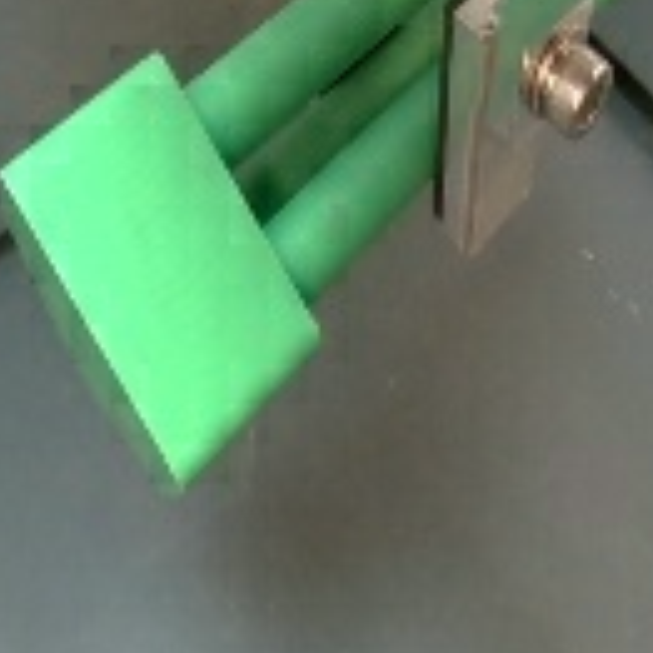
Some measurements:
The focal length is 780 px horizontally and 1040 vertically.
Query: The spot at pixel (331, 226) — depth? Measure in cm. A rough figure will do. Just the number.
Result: 12
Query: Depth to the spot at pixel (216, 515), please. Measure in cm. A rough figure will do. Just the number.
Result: 22
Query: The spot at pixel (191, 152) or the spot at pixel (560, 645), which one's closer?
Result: spot at pixel (191, 152)
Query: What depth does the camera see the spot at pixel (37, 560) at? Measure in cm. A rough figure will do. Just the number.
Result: 21
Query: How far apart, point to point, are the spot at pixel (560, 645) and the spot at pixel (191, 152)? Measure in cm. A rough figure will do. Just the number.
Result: 15
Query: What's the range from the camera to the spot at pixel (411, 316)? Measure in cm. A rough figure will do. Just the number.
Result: 25
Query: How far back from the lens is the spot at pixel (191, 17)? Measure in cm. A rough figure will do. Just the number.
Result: 27
